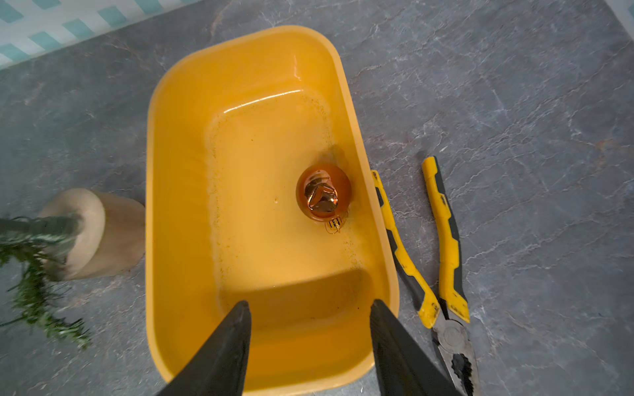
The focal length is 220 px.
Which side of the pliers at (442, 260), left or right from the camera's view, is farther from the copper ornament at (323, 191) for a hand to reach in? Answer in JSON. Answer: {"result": "right"}
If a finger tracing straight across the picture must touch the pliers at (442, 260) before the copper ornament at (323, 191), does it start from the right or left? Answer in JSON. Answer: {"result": "right"}
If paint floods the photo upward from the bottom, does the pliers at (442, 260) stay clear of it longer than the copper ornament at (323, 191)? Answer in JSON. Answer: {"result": "no"}
